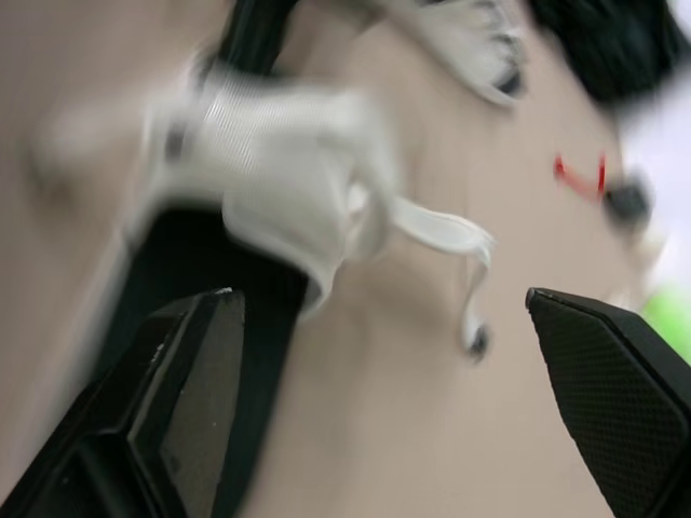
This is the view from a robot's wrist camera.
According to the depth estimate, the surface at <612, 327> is 73 millimetres from the camera.
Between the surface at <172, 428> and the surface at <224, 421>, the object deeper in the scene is the surface at <224, 421>.
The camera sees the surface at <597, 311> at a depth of 77 millimetres.
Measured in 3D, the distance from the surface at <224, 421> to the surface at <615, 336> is 73 millimetres.
